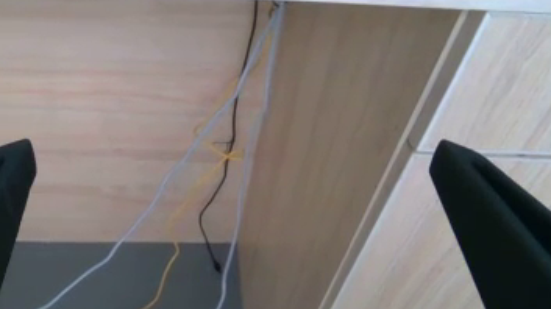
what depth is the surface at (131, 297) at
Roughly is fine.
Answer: 117 centimetres
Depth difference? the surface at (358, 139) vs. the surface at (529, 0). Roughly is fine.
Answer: 17 centimetres
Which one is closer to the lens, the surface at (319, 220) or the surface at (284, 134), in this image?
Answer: The surface at (319, 220)
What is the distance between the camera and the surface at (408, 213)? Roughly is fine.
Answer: 52 centimetres
